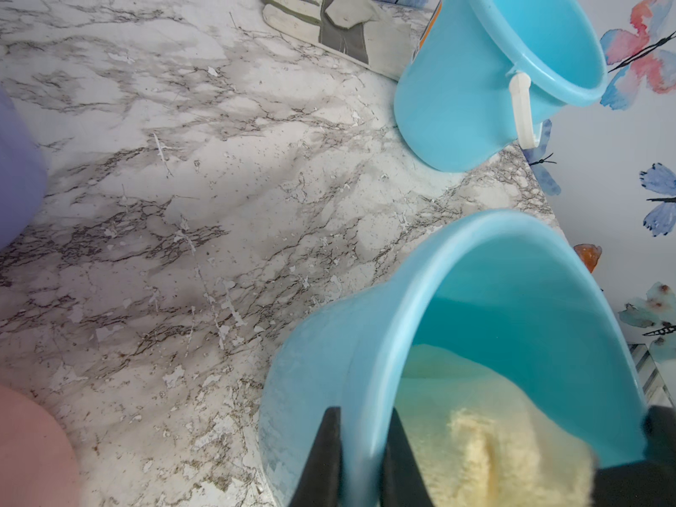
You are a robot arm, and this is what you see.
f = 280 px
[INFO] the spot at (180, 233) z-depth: 10.5 inches.
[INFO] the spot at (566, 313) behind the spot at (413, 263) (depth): 2.9 inches.
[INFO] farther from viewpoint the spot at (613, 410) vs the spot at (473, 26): The spot at (473, 26).
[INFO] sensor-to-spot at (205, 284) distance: 10.3 inches.
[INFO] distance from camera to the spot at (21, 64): 10.3 inches.
